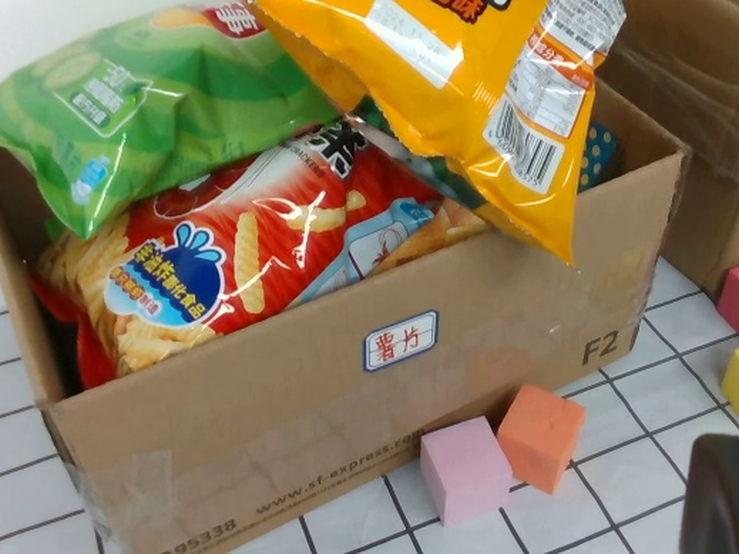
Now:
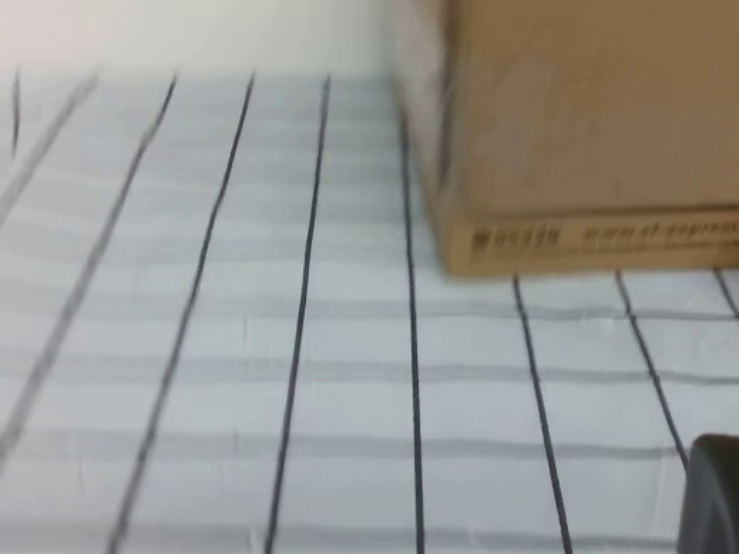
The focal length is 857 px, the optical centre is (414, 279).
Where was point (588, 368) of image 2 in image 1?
out of view
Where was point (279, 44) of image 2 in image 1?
out of view
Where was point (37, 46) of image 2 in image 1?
out of view
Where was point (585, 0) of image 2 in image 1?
[184, 392]
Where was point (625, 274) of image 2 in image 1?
[308, 516]
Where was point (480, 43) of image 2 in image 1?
[95, 457]
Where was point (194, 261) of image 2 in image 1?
out of view
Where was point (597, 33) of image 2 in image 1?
[205, 406]
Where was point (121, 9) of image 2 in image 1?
out of view
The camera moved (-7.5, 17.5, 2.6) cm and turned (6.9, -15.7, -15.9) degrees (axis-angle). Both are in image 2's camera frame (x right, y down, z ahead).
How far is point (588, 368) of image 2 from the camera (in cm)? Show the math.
Same point in image 1: out of view, so can't triangulate
Depth ≈ 36.4 cm
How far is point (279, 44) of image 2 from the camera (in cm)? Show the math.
Same point in image 1: out of view, so can't triangulate
Depth ≈ 56.5 cm
